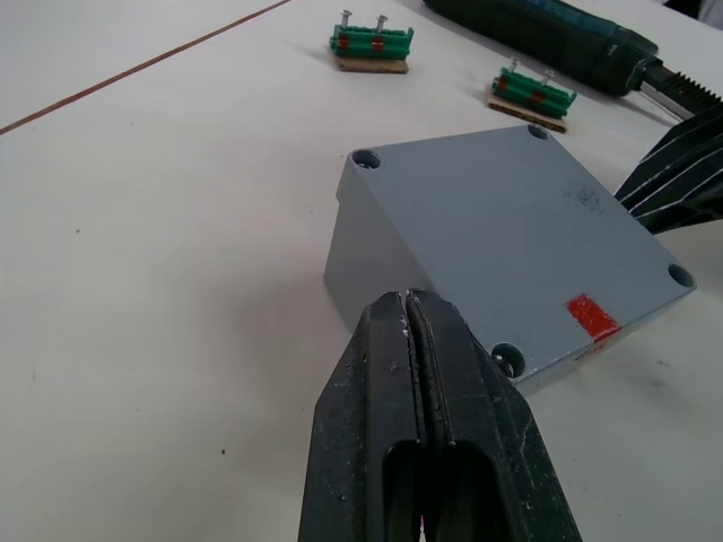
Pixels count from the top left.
Operator: How far is the spot at pixel (138,391) away from the spot at pixel (412,62)? (Unit: centimetres) Roughly is fine.
Robot: around 24 cm
Operator: How far is the spot at pixel (351,227) away from the spot at pixel (397,347)? (Unit: centimetres) Roughly is fine.
Robot: around 6 cm
Operator: How far is the spot at pixel (558,334) away from the spot at pixel (552,238)? (Unit: centimetres) Roughly is fine.
Robot: around 3 cm
Operator: Tell me how far into the scene the spot at pixel (552,238) sits, measured from the camera. (Unit: centimetres) Roughly is fine.
Robot: around 12 cm
Operator: Relative to the camera, is the spot at pixel (359,58) nearer than the spot at pixel (351,227)? Reply YES or NO.
Robot: NO
Operator: what is distance of the spot at pixel (558,334) to the camera
(Unit: centimetres) Roughly is fine.
Robot: around 10 cm
Operator: Give me the depth of the spot at pixel (138,391). (Unit: centimetres) Roughly is fine.
Robot: around 12 cm
